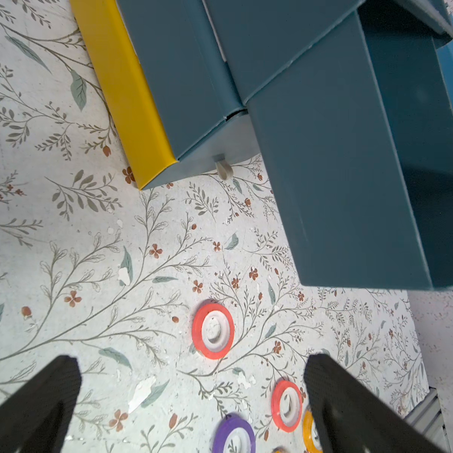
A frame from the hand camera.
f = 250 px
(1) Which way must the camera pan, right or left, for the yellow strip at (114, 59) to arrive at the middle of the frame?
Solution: Left.
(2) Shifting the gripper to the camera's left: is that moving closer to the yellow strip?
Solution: Yes.
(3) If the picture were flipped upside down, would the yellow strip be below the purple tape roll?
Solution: Yes.
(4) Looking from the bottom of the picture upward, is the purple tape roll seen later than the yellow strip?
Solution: No.
